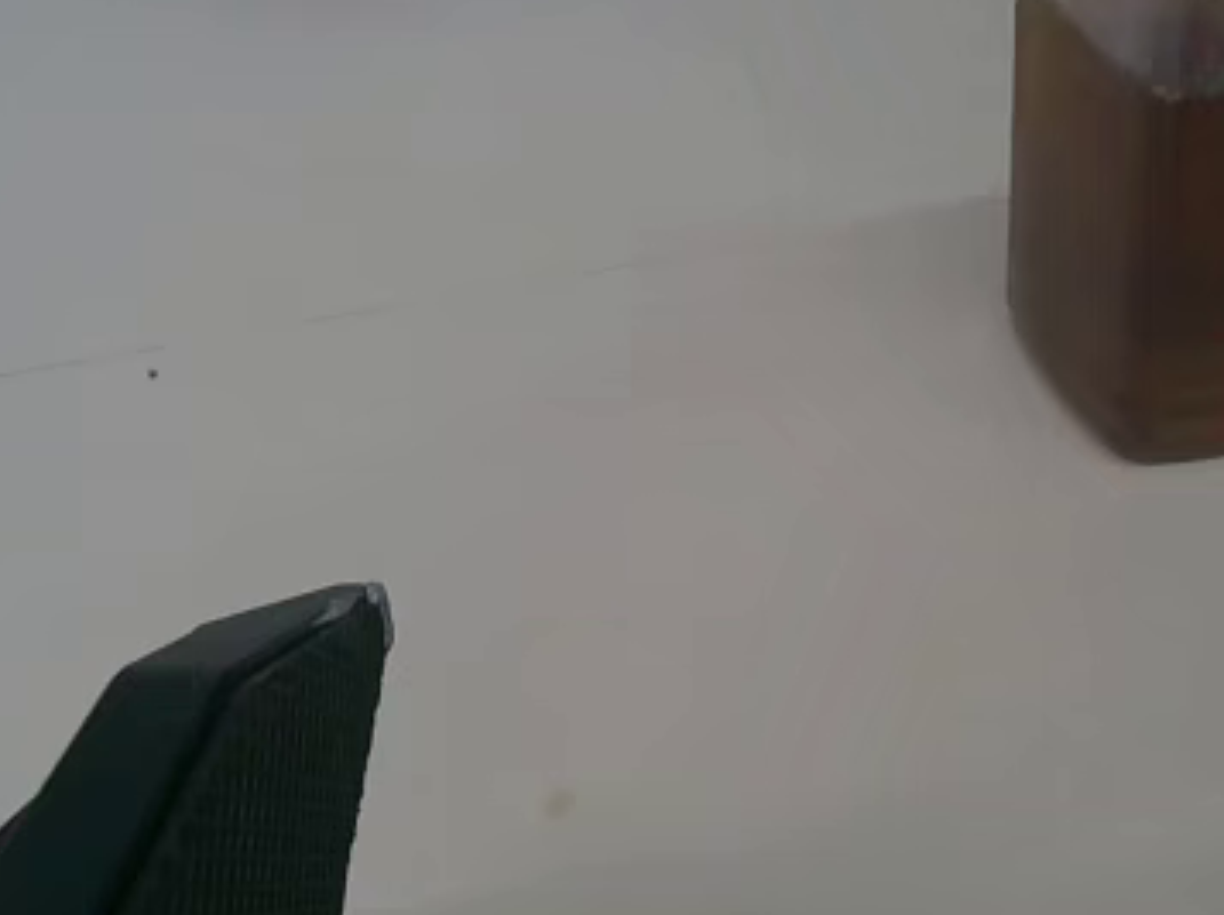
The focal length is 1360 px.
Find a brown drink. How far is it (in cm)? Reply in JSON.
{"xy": [1146, 190], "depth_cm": 18.3}
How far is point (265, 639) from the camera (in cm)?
8.4
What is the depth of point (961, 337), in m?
0.237
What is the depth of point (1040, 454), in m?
0.209
